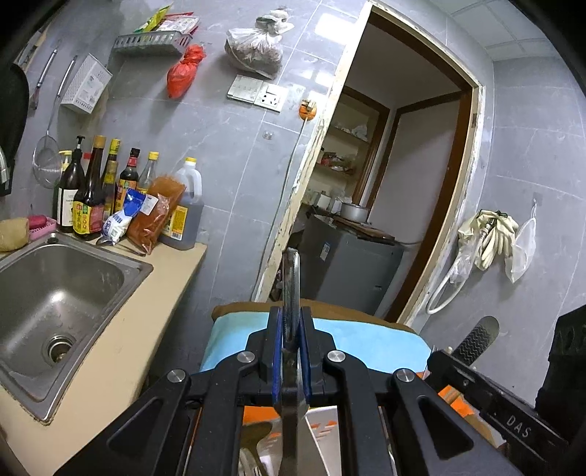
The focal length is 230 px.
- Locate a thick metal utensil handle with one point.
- <291, 289>
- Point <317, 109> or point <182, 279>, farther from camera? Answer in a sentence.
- The more distant is point <317, 109>.
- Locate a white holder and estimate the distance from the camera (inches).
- <322, 425>, 5.9 in
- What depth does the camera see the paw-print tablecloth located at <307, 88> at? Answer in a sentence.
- I can't spot any paw-print tablecloth.
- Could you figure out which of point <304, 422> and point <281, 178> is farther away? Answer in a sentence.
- Point <281, 178> is further.
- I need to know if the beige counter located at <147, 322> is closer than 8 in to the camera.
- No
